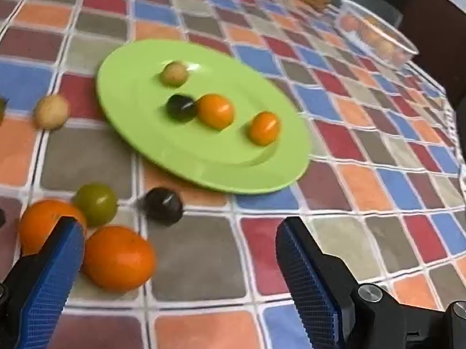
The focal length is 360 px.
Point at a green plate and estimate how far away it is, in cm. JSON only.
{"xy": [224, 161], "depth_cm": 30.7}
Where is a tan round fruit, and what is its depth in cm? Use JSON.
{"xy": [52, 112], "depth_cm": 25.9}
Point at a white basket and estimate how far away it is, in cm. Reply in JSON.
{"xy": [374, 37], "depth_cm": 78.1}
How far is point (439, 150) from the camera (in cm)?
54.1
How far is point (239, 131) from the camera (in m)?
0.348
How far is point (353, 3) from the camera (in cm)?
92.0
